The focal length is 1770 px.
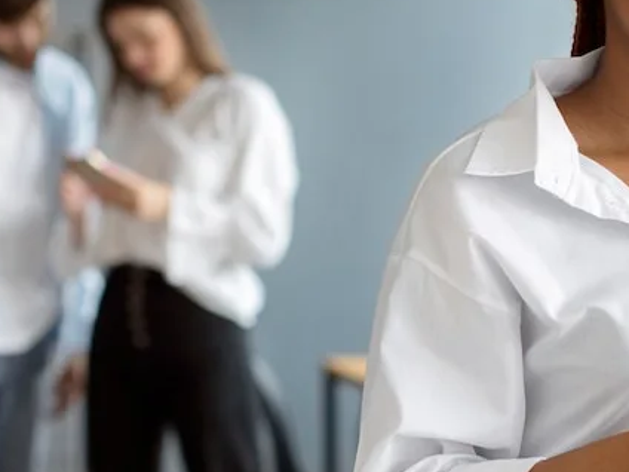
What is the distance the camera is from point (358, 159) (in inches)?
283

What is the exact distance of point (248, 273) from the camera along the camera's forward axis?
387 centimetres

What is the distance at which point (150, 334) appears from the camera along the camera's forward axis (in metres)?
3.76

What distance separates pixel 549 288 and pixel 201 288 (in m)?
2.37

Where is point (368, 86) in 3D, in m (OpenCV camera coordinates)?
(0.22, -0.61, 7.21)

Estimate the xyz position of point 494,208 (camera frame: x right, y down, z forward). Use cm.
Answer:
(15, -2, 145)

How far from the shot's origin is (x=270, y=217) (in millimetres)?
3835

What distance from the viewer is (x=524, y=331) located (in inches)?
57.4

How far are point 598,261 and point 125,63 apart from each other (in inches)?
102

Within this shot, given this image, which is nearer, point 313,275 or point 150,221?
point 150,221

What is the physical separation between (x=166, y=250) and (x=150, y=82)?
41 cm

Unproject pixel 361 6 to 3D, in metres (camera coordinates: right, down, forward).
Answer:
(0.19, -0.93, 7.19)

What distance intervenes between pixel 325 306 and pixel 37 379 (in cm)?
319

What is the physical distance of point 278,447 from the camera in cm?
416

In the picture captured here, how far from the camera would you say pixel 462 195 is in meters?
1.45

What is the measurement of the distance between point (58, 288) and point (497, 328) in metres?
2.75

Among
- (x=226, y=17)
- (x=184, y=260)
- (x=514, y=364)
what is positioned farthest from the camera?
(x=226, y=17)

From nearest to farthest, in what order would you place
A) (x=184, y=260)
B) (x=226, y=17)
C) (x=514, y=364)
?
(x=514, y=364) < (x=184, y=260) < (x=226, y=17)

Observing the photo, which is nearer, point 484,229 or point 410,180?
point 484,229

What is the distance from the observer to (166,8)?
383 cm

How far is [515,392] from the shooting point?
4.73 ft

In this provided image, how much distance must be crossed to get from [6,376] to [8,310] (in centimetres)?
15

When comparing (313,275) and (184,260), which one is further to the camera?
(313,275)
